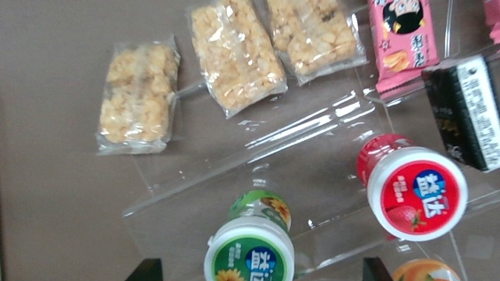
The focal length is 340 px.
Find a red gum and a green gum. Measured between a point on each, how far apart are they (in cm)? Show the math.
Red gum: at (410, 188), depth ≈ 19.6 cm
Green gum: at (250, 254), depth ≈ 20.4 cm
Difference in the image plane ≈ 10.1 cm
Depth difference = 20.4 - 19.6 = 0.8 cm
Total distance = √(difference in the image plane² + depth difference²) = √(10.1² + 0.8²) = 10.1 cm
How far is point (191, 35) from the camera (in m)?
0.352
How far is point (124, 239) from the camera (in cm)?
38.4
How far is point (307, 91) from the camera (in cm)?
35.7
